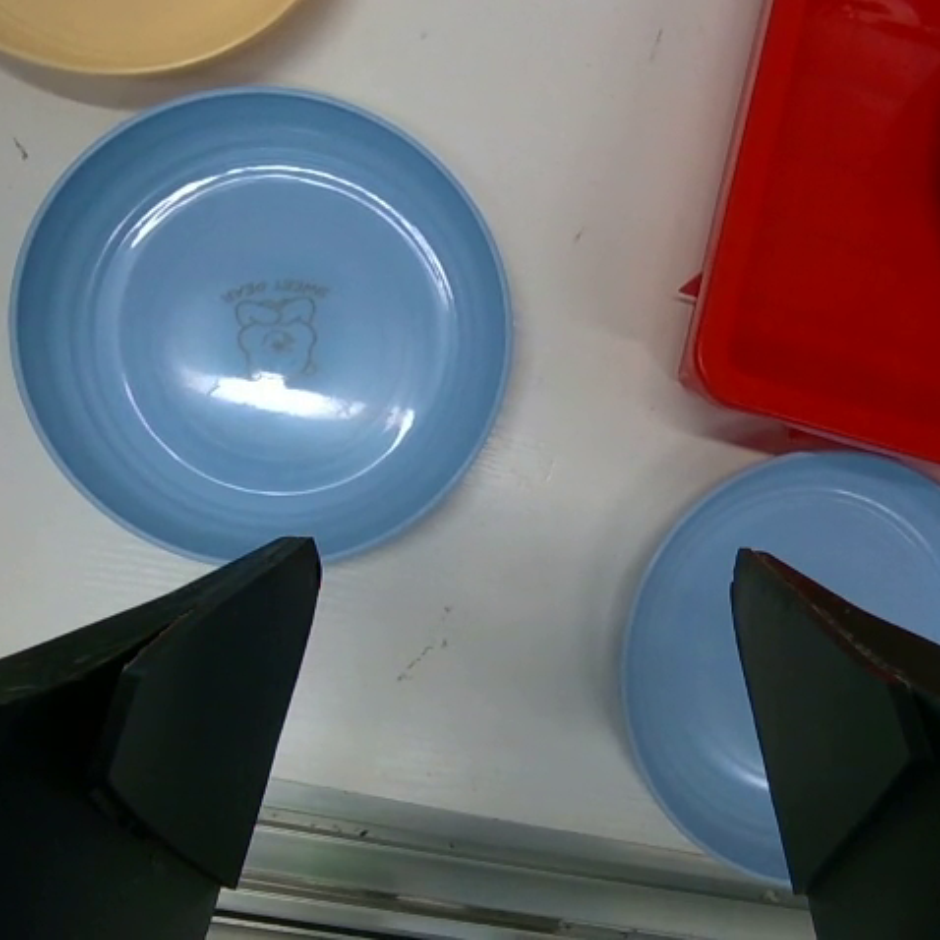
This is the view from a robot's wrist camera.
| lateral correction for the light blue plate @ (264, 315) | left |
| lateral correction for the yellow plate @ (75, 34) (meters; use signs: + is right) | -0.20 |
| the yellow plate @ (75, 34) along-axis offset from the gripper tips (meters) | 0.26 |
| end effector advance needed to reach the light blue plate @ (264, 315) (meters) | 0.18 |
